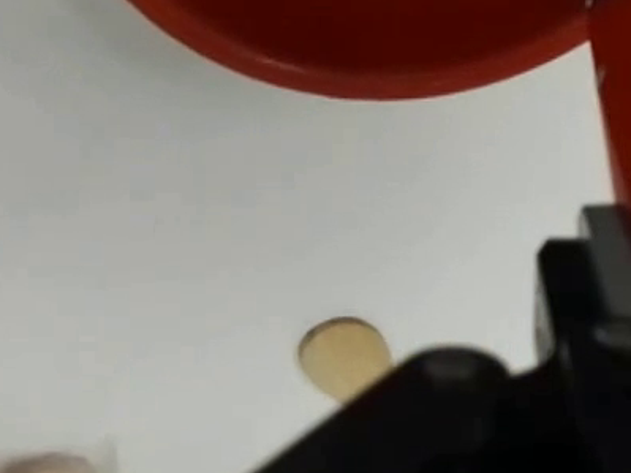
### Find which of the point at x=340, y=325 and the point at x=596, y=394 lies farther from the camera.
point at x=340, y=325

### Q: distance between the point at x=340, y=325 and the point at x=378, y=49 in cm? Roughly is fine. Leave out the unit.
14

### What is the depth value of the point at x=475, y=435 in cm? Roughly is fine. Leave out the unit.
11

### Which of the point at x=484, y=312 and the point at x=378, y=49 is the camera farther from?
point at x=484, y=312

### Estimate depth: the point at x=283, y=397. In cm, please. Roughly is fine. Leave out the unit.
42

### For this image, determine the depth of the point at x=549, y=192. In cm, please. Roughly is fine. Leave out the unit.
37

